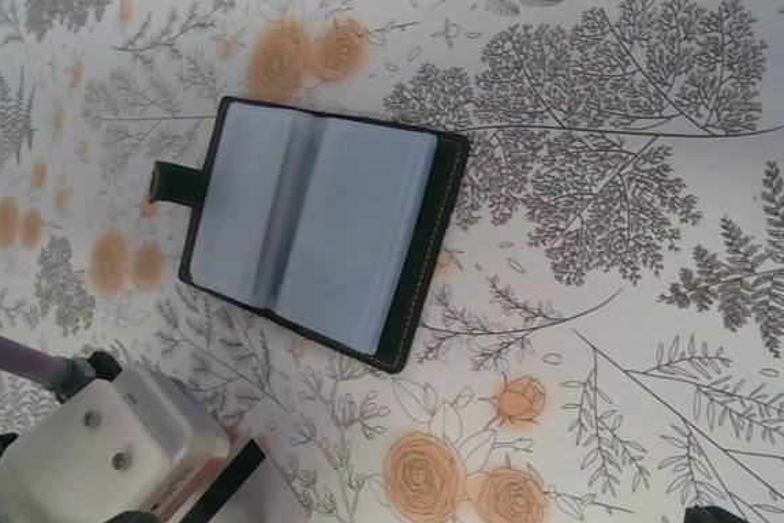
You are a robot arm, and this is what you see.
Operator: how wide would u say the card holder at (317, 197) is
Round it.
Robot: Probably around 0.10 meters.
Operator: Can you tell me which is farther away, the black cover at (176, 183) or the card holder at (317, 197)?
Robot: It would be the black cover.
